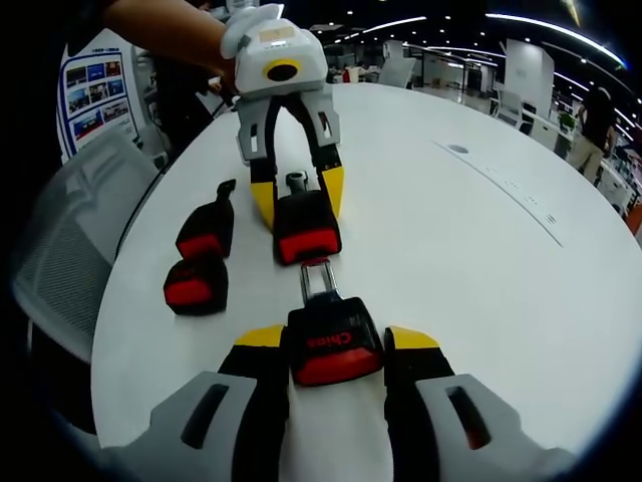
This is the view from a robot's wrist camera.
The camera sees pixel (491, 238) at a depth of 16.5 centimeters.
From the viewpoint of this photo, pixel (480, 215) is 18.9 centimeters away.
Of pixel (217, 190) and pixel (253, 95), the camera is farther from pixel (217, 190).
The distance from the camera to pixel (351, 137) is 36.4 centimeters.
